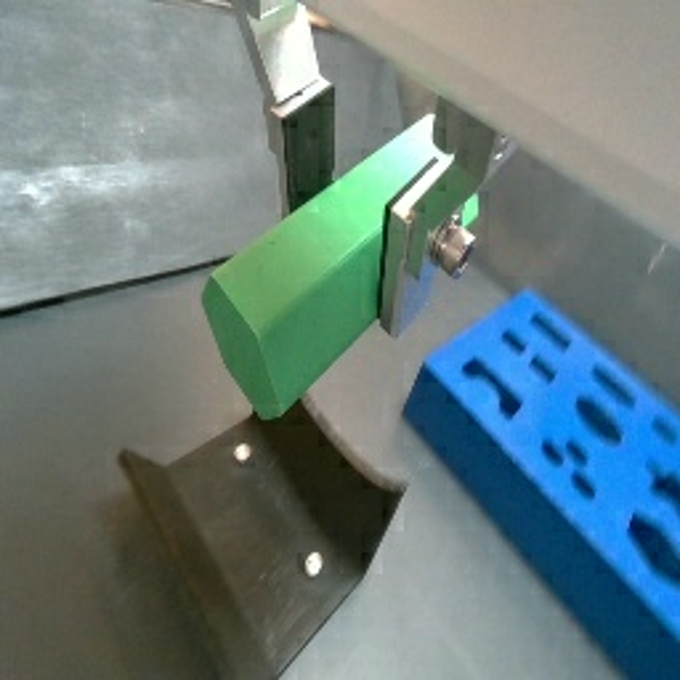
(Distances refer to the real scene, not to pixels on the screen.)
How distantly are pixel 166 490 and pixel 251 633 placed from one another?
0.263 ft

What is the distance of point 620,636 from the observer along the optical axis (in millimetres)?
276

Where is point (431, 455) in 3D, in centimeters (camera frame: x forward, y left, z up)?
(35.5, -8.5, -7.4)

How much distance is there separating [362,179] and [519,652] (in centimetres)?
25.8

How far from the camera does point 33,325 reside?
1.029 feet

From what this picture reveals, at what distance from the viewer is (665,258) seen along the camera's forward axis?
1.567ft

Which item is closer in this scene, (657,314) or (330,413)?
(330,413)

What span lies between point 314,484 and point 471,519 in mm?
135

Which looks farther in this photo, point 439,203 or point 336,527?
point 336,527

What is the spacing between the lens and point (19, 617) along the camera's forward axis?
20.4 cm

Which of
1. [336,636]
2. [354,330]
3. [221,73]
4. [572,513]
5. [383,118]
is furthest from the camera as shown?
[383,118]

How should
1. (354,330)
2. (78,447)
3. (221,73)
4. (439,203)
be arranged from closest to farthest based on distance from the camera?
(439,203) < (354,330) < (78,447) < (221,73)

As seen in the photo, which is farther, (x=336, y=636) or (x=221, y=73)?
(x=221, y=73)

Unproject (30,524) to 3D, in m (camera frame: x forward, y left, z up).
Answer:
(0.231, 0.169, -0.078)

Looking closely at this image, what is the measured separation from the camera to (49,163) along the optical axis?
33.3 centimetres

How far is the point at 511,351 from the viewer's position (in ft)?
1.300

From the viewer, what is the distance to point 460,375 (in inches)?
13.71

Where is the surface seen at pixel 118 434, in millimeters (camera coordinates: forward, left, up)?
(280, 145, -48)

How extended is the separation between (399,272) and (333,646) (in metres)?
0.188

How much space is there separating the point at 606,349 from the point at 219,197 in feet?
1.595

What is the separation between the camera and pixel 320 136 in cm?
14.9

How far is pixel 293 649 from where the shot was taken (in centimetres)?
22.5

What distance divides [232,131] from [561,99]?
438mm
